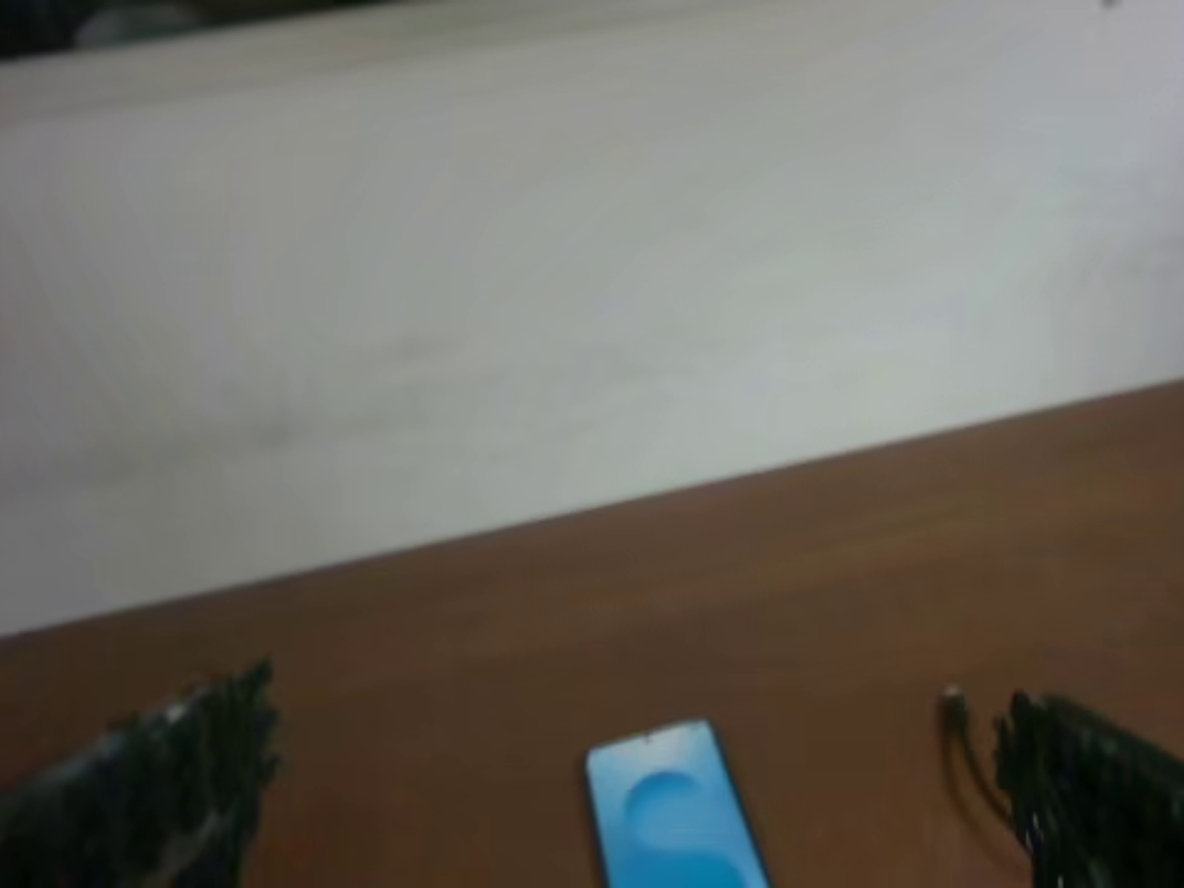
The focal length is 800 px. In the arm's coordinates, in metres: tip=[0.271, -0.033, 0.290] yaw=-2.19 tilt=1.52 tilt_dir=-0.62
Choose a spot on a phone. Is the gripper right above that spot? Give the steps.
Phone: pixel (667, 812)
Spot straight below the gripper: below the image
Offset right in the image ≈ -0.034 m
Offset up in the image ≈ 0.205 m
Image right, in the arm's axes = (cos(yaw), sin(yaw)) = (cos(-2.19), sin(-2.19)) = (-0.580, -0.814)
Image up, in the arm's axes = (-sin(yaw), cos(yaw)) = (0.814, -0.580)
Move = offset right × image right + offset up × image up = -0.034 × (-0.580, -0.814) + 0.205 × (0.814, -0.580) = (0.187, -0.091) m
New position = tip + move = (0.271, -0.033) + (0.187, -0.091) = (0.458, -0.124) m
Distance to move = √(0.187² + (-0.091)²) = 0.208 m
Lined up (within 0.02 m)? 0.208 ≥ 0.02, so no
